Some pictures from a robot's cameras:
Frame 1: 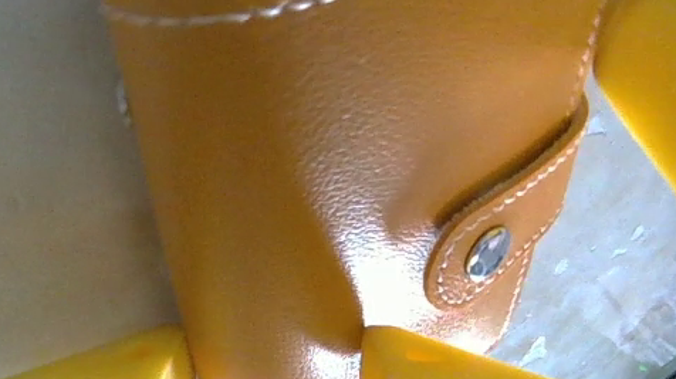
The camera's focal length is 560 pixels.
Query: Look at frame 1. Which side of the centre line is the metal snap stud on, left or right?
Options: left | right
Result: right
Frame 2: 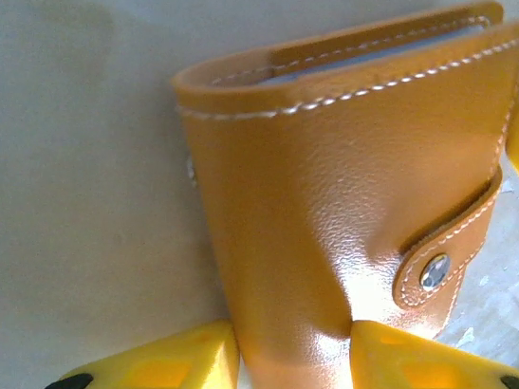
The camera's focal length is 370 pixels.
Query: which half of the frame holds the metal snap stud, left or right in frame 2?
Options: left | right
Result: right
